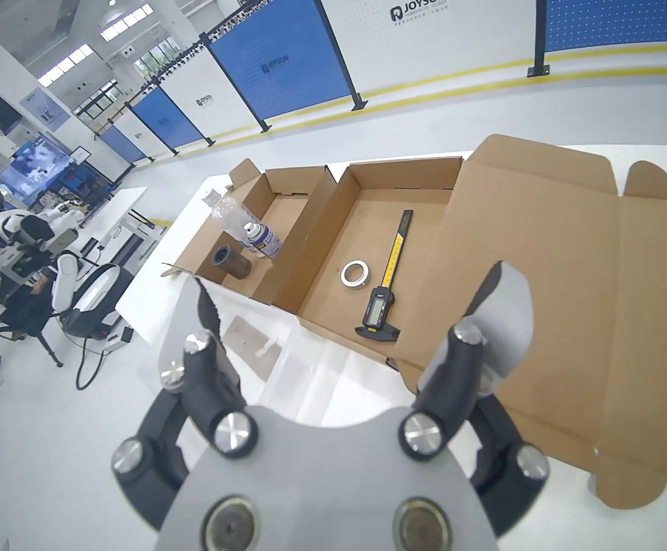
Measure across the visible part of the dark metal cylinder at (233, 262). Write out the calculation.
True size ≈ 8.7 cm
Opposite edges: (215, 252), (249, 272)
Apparent size = √((249 − 215)² + (272 − 252)²) = 39 px
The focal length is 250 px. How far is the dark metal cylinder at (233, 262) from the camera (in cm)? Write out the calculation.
Distance from the camera = focal length × true size / apparent size = 250 × 8.7 / 39 = 55.8 cm
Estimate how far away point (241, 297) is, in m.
0.391
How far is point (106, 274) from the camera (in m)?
2.234
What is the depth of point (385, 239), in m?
0.444
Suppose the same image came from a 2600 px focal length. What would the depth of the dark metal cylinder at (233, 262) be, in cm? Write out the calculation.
Distance from the camera = focal length × true size / apparent size = 2600 × 8.7 / 39 = 580.0 cm
